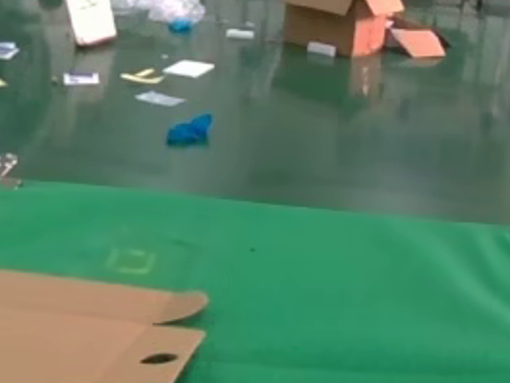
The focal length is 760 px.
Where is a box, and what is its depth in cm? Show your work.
Position in the image: (342, 18)
Edge pixels: (285, 11), (387, 22)
Size in pixels = √((387 − 285)² + (22 − 11)²) = 103 px
Physical size ≈ 60.3 cm
Depth = focal length × physical size / size in pixels = 760 × 60.3 / 103 = 444.9 cm
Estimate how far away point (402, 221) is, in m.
0.804
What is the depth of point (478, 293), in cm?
67.3
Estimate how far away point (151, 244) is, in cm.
70.6
